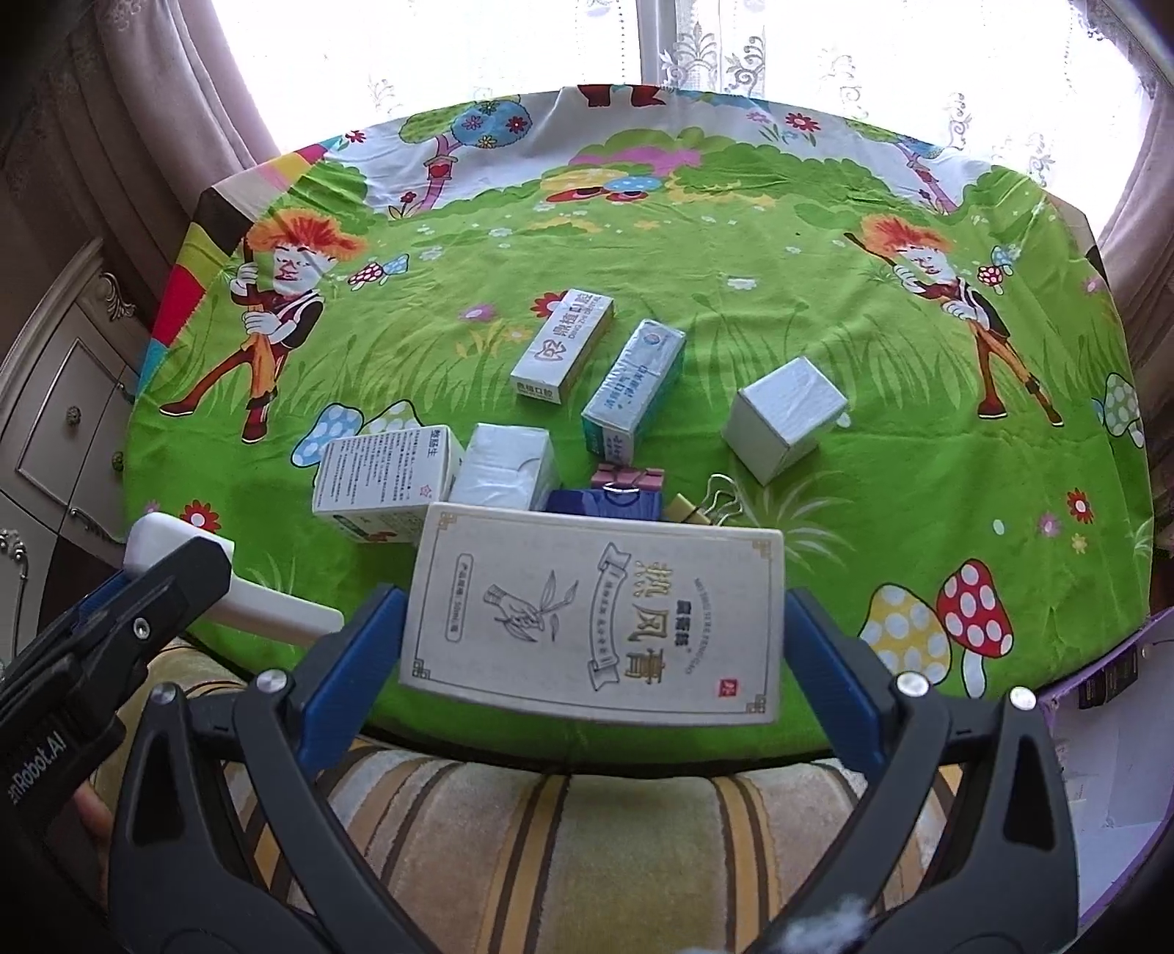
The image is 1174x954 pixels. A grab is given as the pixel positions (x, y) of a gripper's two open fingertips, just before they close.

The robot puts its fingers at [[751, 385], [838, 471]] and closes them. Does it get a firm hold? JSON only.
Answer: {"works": true}

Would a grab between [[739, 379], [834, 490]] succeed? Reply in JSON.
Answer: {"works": true}

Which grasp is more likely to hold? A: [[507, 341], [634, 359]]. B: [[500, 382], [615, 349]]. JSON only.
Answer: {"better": "B", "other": "blocked"}

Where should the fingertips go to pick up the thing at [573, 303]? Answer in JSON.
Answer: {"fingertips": [[528, 340], [609, 359]]}

